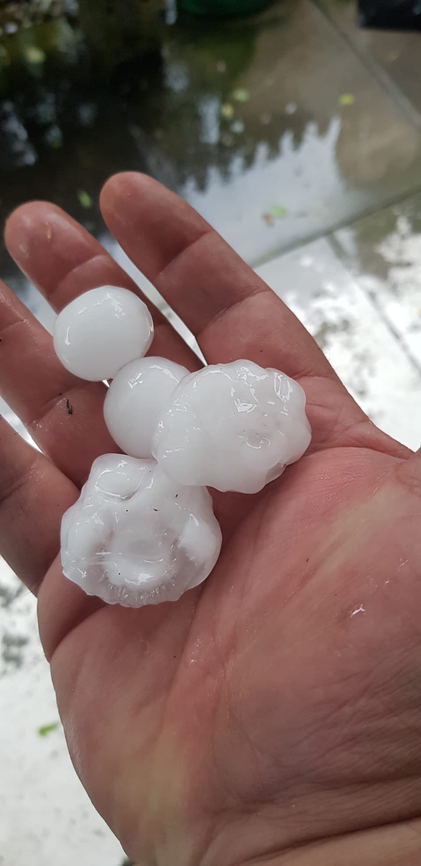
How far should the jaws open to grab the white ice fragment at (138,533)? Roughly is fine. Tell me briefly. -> Best guess: 4 cm.
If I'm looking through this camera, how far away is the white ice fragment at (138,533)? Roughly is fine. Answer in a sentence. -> I'd say 23 cm.
